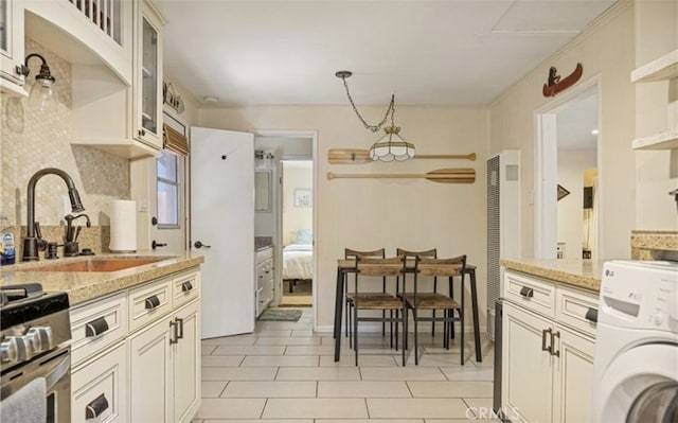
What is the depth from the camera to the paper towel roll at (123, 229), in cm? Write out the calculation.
Opposite edges: (123, 199), (123, 252)
Physical size parallel to the image plane ~ 31.0 cm
Size in pixels = 252 - 199 = 53 px
Focal length ~ 420 px
Depth = focal length * physical size / size in pixels = 420 * 31.0 / 53 = 245.7 cm
